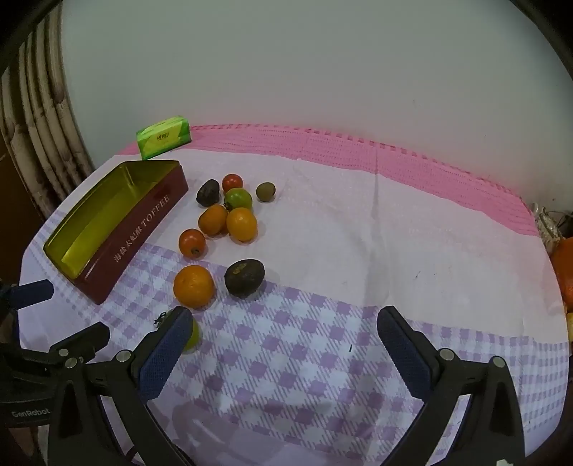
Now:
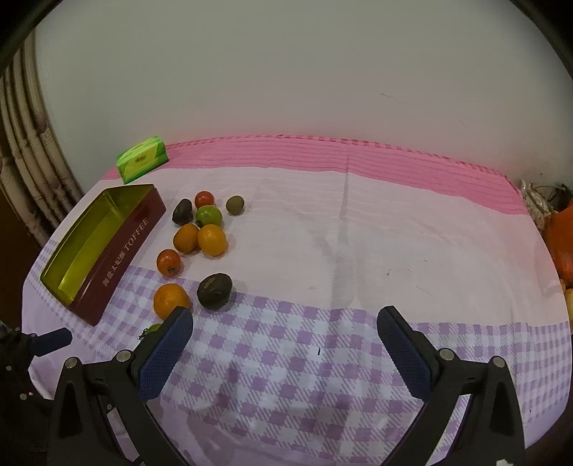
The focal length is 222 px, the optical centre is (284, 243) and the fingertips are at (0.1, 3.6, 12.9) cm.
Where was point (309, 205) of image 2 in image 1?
[341, 201]
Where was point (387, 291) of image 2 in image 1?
[415, 293]
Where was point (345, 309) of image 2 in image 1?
[379, 306]
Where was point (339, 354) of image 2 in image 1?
[372, 351]
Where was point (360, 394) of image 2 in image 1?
[391, 392]
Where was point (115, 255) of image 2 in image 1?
[130, 231]
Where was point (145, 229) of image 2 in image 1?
[165, 207]
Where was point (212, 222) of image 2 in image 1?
[244, 206]
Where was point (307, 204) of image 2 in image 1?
[338, 199]
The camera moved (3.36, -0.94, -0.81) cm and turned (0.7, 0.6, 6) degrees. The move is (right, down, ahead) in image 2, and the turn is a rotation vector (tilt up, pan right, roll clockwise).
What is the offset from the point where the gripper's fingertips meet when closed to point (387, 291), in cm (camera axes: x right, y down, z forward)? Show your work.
Same point in image 1: (415, 293)
Lens distortion: too large to triangulate
Depth ≈ 20.5 cm
Right of the camera ≈ 10.5 cm
Down from the camera ≈ 4.9 cm
From the fingertips = (right, down, depth) - fingertips = (10.5, 4.9, 20.5) - (0.1, 3.6, 12.9) = (10.4, 1.3, 7.6) cm
Between the fingers? no
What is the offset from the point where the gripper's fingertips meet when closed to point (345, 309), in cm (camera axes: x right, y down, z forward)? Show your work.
Same point in image 1: (379, 306)
Lens distortion: too large to triangulate
Depth ≈ 18.9 cm
Right of the camera ≈ 5.5 cm
Down from the camera ≈ 6.0 cm
From the fingertips = (right, down, depth) - fingertips = (5.5, 6.0, 18.9) - (0.1, 3.6, 12.9) = (5.4, 2.4, 6.0) cm
Between the fingers? no
